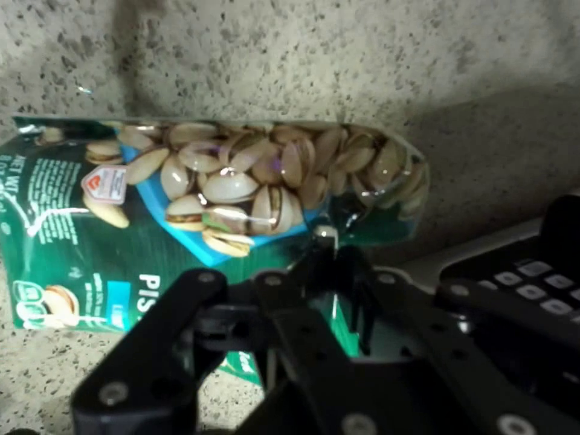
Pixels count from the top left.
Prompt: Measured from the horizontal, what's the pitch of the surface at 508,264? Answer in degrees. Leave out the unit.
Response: 90

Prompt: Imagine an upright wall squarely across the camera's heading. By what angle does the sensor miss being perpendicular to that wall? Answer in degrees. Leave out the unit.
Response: 32

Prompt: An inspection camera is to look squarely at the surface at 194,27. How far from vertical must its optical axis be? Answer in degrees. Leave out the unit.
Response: 0

